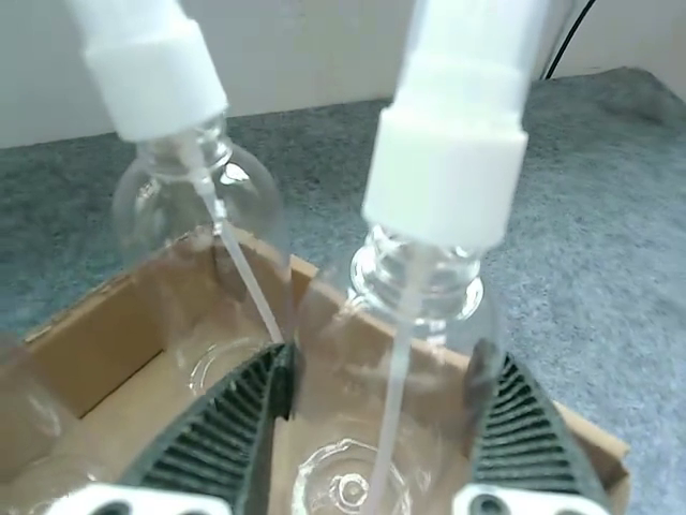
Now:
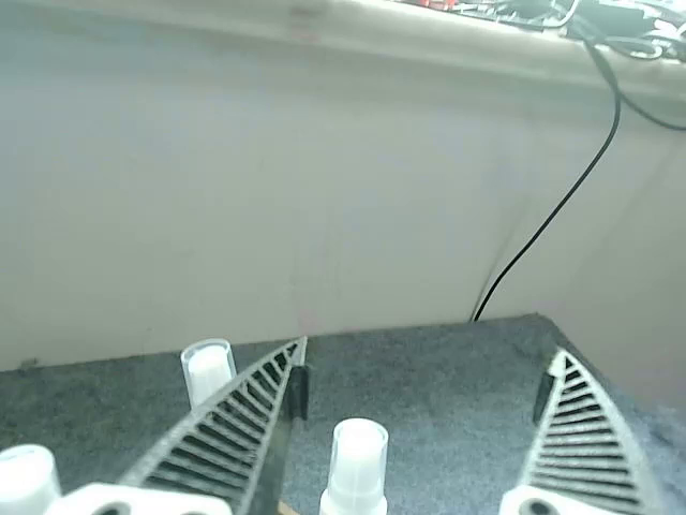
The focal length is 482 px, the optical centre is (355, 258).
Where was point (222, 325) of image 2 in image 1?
hidden
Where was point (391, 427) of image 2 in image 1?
hidden
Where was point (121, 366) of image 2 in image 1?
[91, 143]
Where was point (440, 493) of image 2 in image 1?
[519, 262]
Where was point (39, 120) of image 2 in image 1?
out of view
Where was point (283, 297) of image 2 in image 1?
[290, 41]
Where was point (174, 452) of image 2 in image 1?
on the gripper
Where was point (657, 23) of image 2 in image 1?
out of view
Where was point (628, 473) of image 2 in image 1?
on the gripper
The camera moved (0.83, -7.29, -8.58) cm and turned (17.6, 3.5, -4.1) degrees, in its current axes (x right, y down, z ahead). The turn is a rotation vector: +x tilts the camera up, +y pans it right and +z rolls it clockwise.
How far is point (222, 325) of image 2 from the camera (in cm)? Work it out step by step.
Match in image 1: hidden, so can't triangulate
Depth by eye ≈ 39.6 cm
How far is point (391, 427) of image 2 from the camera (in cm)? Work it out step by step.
Match in image 1: hidden, so can't triangulate
Depth by eye ≈ 35.7 cm
